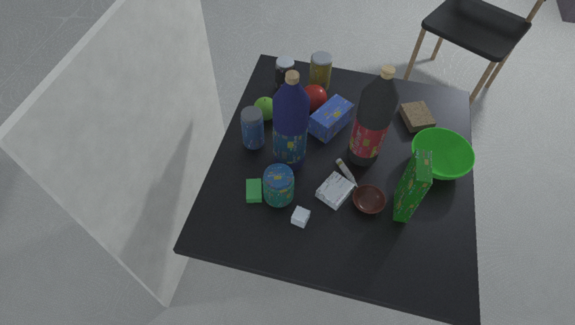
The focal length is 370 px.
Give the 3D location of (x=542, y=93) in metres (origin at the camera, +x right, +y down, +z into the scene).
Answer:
(1.570, -0.427, 2.264)

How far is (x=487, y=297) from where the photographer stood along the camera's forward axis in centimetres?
155.2

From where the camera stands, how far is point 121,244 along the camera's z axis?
103.9cm

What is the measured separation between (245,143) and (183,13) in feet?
1.453

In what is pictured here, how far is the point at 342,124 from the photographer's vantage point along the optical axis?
108.5cm

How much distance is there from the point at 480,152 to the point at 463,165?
113.3 centimetres

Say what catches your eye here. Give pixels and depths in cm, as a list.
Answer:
- jar (278, 185): 87.3 cm
- box (335, 190): 95.2 cm
- block (253, 190): 95.5 cm
- bottle (373, 118): 87.0 cm

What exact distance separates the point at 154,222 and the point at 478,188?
5.075ft

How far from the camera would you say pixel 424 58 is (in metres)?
2.429

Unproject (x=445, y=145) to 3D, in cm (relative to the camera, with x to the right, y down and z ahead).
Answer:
(45.2, -4.8, 105.6)

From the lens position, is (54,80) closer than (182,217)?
Yes

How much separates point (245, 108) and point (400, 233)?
510 millimetres

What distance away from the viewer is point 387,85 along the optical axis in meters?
0.816

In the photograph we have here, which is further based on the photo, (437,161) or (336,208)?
(437,161)

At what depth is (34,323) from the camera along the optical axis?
1459mm

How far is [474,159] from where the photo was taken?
97.8 cm

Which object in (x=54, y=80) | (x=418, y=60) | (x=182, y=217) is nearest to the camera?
(x=54, y=80)

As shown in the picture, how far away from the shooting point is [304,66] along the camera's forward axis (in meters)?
1.267
